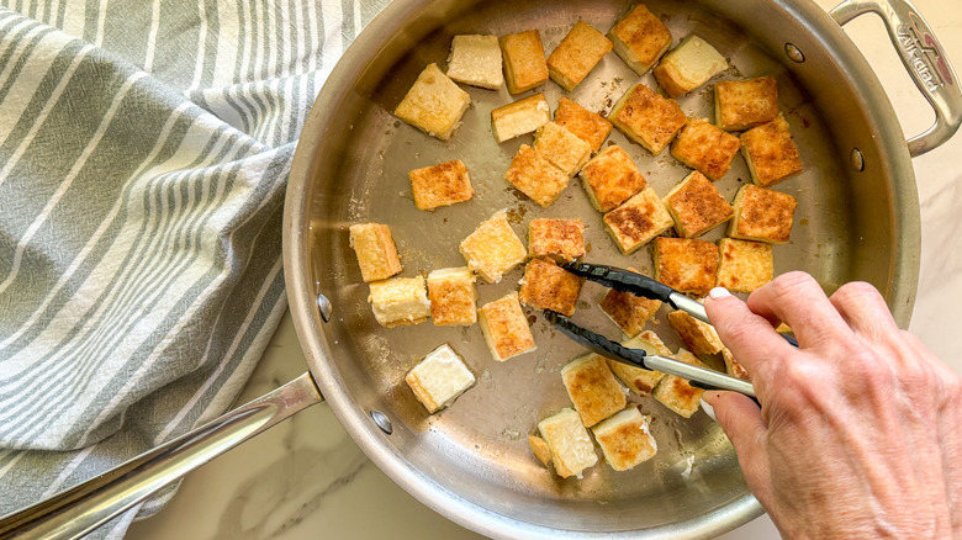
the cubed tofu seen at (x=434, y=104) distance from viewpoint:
38 cm
